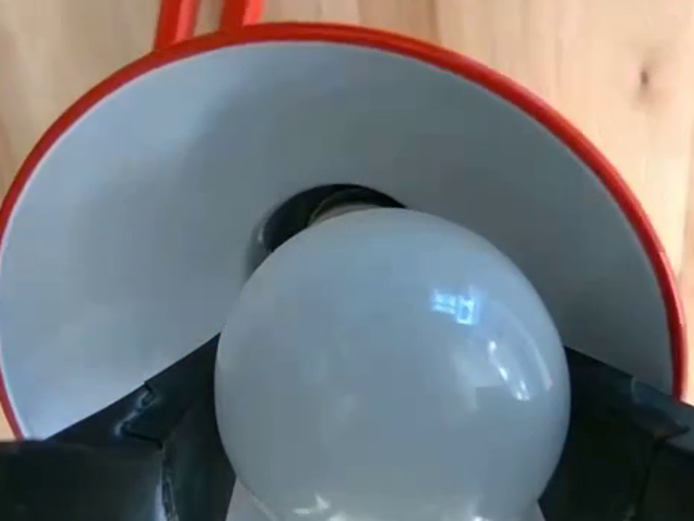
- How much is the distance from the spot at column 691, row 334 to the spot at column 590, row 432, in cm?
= 20.4
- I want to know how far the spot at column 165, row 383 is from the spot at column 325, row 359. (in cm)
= 2.6
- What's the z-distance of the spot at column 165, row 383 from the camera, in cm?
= 7.3
